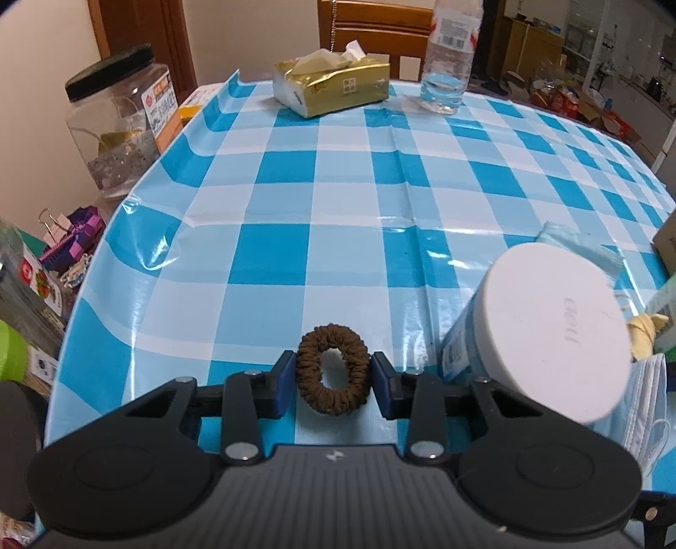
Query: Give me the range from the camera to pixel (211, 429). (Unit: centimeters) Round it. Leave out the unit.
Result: 15
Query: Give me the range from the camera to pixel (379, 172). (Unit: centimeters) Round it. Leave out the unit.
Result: 29
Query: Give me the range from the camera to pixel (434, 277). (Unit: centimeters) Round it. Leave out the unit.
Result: 22
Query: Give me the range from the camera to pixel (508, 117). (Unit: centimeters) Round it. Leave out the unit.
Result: 40
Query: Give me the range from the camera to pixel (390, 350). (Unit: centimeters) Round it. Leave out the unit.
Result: 19
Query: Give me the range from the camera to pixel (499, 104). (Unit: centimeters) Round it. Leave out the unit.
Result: 43
